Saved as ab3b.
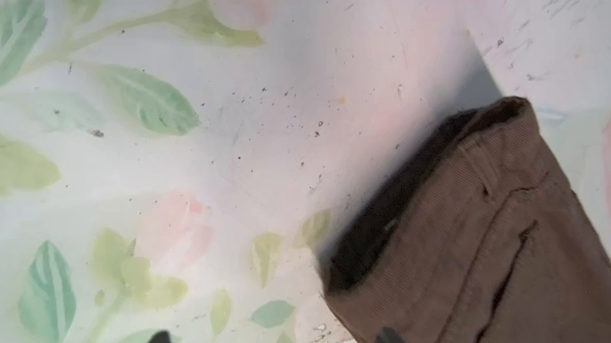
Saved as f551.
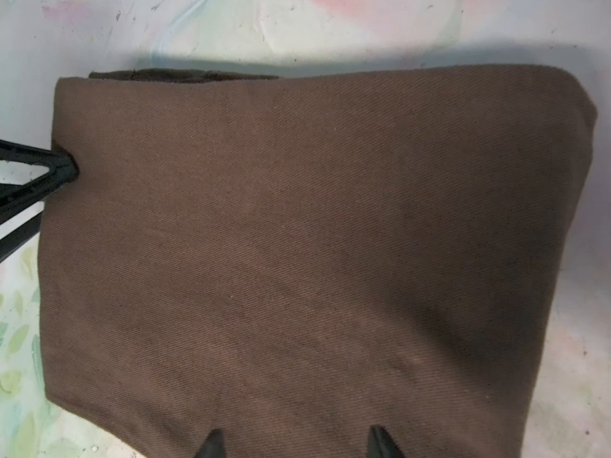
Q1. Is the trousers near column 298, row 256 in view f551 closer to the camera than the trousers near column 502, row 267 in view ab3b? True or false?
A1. true

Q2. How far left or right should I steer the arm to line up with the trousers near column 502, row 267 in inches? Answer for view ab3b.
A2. right: 6.9 in

